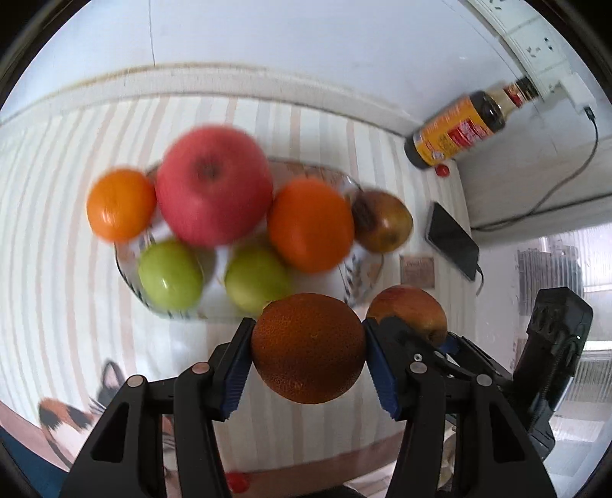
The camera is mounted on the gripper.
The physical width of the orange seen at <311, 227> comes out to 2.9 inches.
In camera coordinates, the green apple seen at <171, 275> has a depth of 5.9 inches.
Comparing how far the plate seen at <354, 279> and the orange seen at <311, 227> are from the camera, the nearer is the orange.
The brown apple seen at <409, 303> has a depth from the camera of 6.2 inches.
